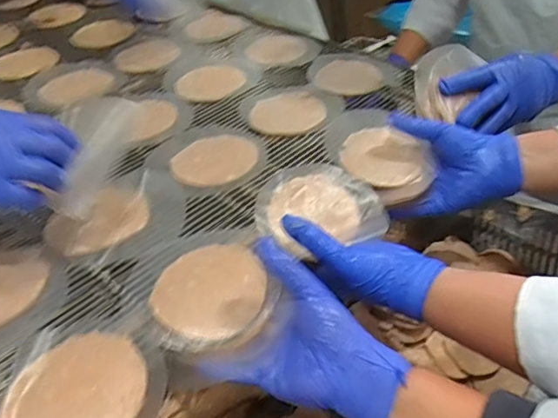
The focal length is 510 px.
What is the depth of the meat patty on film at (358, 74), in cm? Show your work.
Opposite edges: (306, 74), (398, 74)
Real size ≈ 12.2 cm
Apparent size = 398 − 306 = 92 px
Distance = focal length × real size ÷ apparent size = 510 × 12.2 ÷ 92 = 67.6 cm
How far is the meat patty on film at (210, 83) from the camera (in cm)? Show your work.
Opposite edges: (174, 86), (247, 80)
Real size ≈ 9.5 cm
Apparent size = √((247 − 174)² + (86 − 80)²) = 73 px
Distance = focal length × real size ÷ apparent size = 510 × 9.5 ÷ 73 = 66.4 cm
